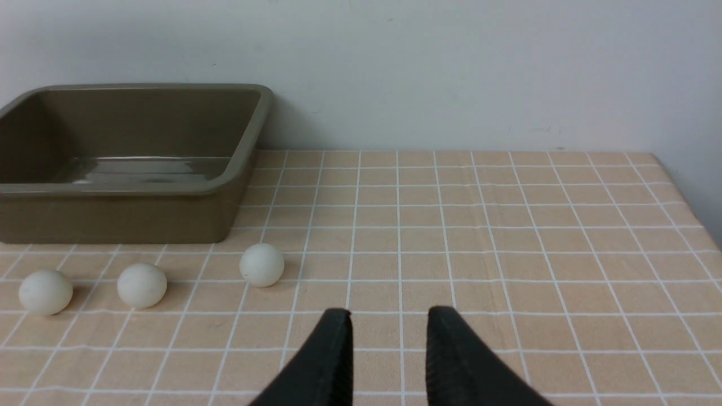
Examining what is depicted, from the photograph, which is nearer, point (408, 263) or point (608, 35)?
point (408, 263)

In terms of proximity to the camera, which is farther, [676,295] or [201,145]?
[201,145]

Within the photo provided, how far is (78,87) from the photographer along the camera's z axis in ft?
2.063

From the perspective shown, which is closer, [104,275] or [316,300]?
[316,300]

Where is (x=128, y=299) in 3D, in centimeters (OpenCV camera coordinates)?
(-21.2, 7.6, 44.7)

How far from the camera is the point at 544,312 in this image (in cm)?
45.3

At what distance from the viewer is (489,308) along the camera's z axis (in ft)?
1.505

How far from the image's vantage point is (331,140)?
68.3 centimetres

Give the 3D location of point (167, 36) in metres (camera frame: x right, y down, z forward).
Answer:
(-0.242, -0.208, 0.609)

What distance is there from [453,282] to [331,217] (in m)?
0.161

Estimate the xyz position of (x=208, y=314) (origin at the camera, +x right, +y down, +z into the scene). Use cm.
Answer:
(-14.6, 9.2, 45.9)

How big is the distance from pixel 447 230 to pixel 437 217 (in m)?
0.024

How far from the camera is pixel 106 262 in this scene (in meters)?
0.517

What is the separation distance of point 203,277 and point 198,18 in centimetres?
30.5

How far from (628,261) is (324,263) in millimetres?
298

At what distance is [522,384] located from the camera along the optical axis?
0.082 metres

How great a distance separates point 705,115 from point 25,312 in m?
0.769

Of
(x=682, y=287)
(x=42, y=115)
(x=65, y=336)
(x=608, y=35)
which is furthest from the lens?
(x=42, y=115)

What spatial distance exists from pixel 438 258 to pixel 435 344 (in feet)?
1.362

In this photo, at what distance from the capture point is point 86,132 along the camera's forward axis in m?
0.652

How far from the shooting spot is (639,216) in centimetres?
55.8

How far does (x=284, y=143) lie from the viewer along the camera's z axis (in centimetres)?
69.1

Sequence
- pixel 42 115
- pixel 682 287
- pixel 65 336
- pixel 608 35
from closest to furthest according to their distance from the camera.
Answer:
pixel 65 336 < pixel 682 287 < pixel 608 35 < pixel 42 115
